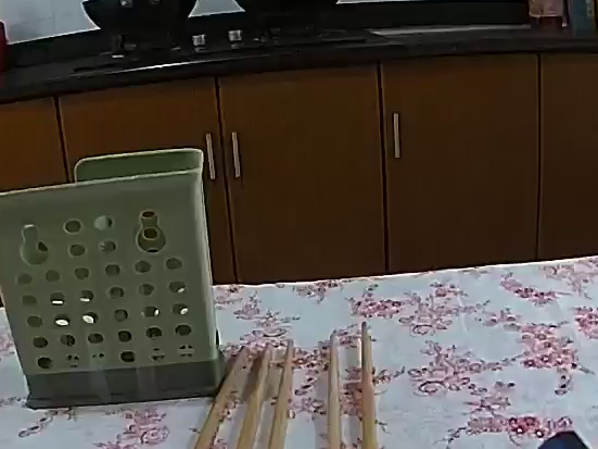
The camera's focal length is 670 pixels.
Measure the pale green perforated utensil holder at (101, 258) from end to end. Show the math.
True size: about 14.9 cm
Opposite edges: (87, 158), (113, 401)
Size in pixels = sqrt((113 - 87)^2 + (401 - 158)^2) = 244 px
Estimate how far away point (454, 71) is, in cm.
144.4
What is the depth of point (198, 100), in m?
1.445
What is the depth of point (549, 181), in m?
1.540
